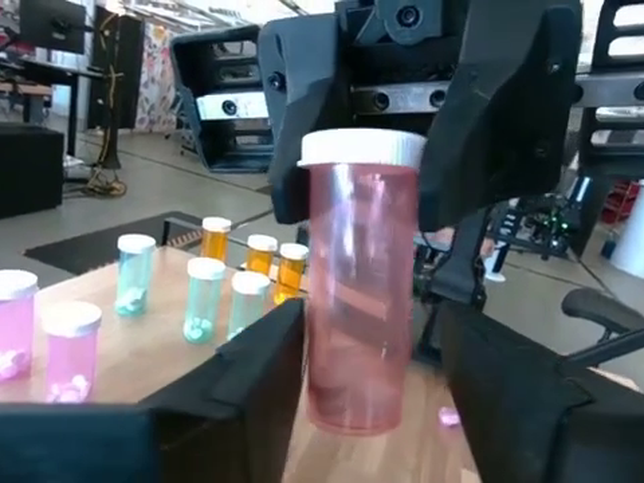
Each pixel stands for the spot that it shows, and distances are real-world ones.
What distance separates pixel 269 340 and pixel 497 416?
0.04 meters

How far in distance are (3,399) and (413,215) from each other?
0.27 meters

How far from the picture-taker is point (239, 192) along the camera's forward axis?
16.064 ft

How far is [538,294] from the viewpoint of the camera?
3562mm

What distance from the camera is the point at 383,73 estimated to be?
152 millimetres

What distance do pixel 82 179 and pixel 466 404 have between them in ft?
14.65

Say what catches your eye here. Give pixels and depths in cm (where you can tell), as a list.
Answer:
- clear pink medicine bottle (358, 295)
- cap (362, 148): 9.5 cm

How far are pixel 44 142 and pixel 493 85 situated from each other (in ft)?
12.06

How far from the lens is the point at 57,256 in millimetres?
2609

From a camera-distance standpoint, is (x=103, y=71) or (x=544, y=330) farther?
(x=103, y=71)

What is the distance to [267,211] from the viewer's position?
4401 millimetres

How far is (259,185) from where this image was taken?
208.60 inches

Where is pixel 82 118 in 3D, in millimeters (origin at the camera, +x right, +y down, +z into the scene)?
(-2469, -1268, 4582)

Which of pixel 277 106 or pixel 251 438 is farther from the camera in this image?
pixel 277 106

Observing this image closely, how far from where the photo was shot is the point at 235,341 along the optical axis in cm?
8.0

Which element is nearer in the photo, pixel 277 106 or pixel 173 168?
pixel 277 106

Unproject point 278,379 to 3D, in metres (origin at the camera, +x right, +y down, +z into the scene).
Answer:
(-0.007, 0.024, 0.075)

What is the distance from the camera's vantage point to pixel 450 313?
9.8 centimetres
